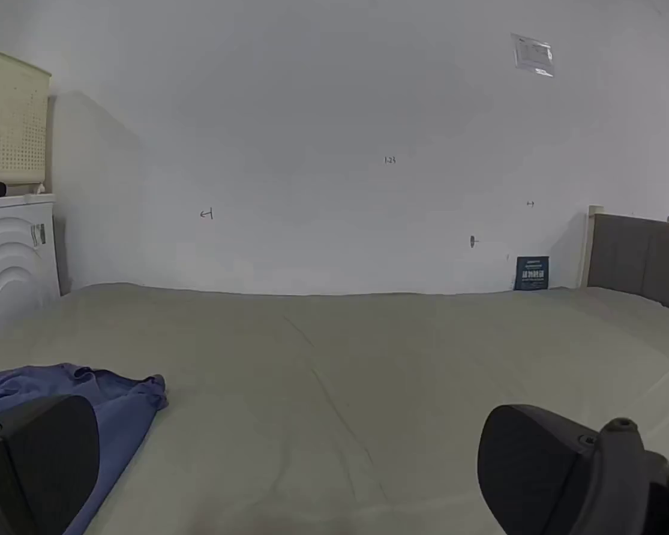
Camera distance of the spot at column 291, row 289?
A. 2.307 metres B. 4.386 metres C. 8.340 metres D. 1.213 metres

D. 1.213 metres

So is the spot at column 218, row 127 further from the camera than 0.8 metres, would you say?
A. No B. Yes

B. Yes

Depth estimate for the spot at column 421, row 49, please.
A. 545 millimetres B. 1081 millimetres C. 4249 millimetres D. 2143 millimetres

B. 1081 millimetres

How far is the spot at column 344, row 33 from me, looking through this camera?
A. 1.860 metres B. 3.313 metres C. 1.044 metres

C. 1.044 metres

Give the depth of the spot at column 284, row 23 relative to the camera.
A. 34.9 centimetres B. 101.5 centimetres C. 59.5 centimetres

B. 101.5 centimetres

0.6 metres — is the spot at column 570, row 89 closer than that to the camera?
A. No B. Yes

A. No

